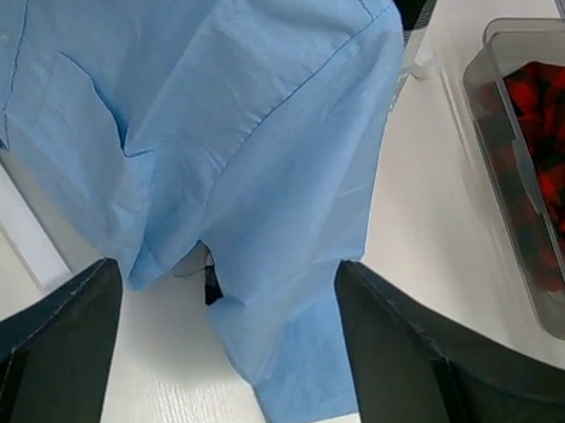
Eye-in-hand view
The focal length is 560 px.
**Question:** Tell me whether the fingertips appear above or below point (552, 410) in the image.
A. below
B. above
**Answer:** B.

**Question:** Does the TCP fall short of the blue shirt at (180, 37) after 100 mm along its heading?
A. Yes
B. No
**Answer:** A.

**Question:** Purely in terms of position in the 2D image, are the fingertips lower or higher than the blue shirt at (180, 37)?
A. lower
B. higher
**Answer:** A.

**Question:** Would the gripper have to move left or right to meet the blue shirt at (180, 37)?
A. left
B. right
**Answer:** A.

